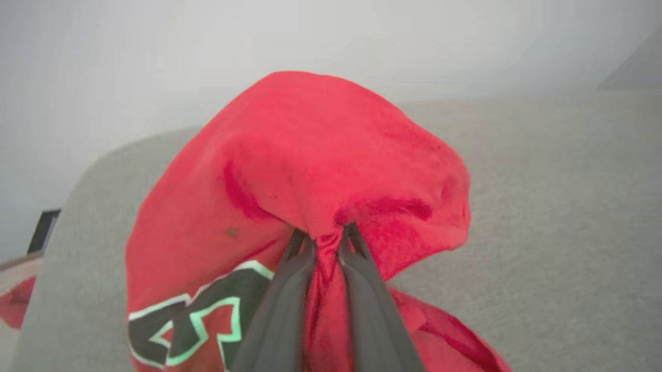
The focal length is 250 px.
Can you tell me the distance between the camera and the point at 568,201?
228mm

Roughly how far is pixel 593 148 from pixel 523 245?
17.7 cm

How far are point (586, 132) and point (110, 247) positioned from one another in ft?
1.701

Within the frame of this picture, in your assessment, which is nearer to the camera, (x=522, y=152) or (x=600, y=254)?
(x=600, y=254)

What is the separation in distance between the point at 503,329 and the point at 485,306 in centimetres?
1.8

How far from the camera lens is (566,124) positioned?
0.295 m

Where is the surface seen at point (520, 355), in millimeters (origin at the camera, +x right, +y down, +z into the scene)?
(129, 120, 163)

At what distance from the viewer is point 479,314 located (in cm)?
17.7

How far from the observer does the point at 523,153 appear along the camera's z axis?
0.868ft

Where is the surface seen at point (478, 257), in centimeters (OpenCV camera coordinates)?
(11.9, 6.3, 20.0)

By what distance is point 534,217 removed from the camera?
218 mm

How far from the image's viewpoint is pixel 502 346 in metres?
0.166

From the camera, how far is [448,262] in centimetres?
19.9

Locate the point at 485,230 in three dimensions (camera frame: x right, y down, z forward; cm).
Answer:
(13.3, 4.4, 21.3)

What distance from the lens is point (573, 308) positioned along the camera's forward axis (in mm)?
177

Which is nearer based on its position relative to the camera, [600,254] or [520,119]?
[600,254]

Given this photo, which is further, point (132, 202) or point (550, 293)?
point (132, 202)

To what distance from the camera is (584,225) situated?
21.3cm

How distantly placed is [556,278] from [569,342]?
4.4 centimetres

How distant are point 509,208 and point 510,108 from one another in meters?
0.162

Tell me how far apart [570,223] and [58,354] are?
0.427m
